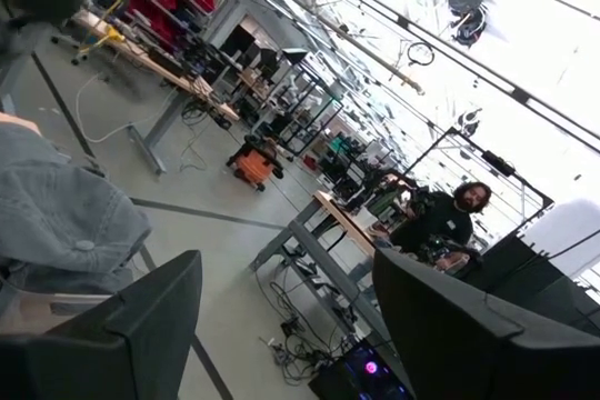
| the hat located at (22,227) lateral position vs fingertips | 18.9 centimetres left. |
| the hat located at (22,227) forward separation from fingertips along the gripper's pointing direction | 15.4 centimetres. |
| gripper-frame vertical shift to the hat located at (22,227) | 6.0 centimetres down. |
